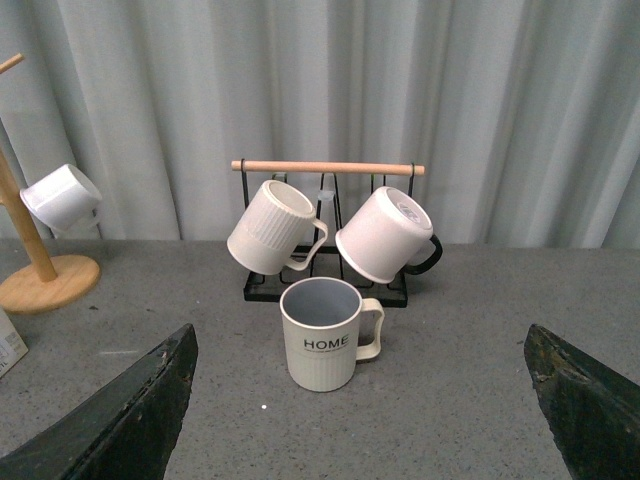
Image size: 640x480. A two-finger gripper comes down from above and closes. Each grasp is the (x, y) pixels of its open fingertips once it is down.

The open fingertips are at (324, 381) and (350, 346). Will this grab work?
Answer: No

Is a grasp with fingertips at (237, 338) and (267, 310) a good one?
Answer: No

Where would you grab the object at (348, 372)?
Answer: [[279, 316], [364, 322]]

